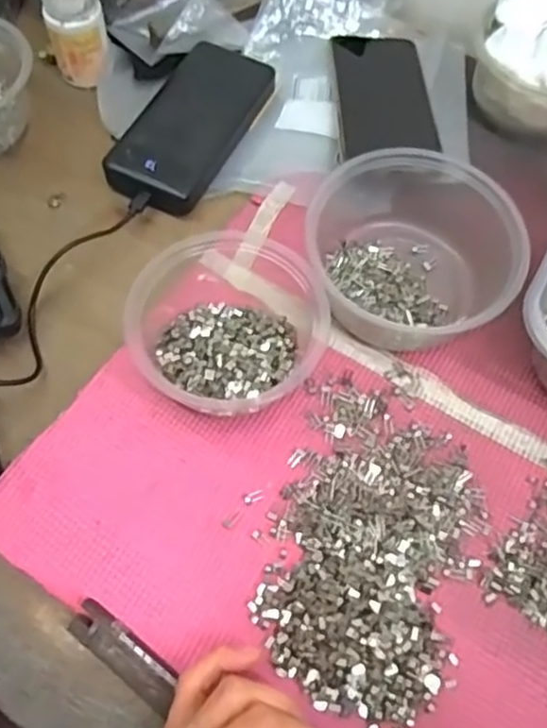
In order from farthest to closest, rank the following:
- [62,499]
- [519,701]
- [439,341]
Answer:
[439,341], [62,499], [519,701]

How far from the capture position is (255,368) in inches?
16.49

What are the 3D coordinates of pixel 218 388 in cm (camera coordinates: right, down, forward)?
(-3.3, 1.5, 40.8)

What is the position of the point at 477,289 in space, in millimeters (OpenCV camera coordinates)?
(143, -53, 468)

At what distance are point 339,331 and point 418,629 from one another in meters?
0.19

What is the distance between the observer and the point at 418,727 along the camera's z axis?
351 millimetres

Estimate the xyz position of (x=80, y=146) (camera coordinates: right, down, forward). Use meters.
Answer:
(-0.152, -0.172, 0.525)

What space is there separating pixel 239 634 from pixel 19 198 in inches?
13.34

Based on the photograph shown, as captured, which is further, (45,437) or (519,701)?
(45,437)

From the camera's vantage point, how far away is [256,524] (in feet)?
1.29

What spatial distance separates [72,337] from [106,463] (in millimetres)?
111

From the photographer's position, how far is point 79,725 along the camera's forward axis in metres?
0.36

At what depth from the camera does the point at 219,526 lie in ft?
1.29

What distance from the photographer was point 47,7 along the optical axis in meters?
0.50

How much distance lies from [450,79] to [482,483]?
0.34 m

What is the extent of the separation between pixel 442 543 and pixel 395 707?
0.296ft

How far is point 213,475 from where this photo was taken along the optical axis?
0.41 m

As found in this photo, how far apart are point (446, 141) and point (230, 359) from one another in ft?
0.82

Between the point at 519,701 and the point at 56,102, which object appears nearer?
the point at 519,701

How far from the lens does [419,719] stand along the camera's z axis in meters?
0.35

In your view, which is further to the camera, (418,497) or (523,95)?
(523,95)

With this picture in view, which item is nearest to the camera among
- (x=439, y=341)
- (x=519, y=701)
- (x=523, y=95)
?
(x=519, y=701)

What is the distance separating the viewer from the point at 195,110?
20.03 inches
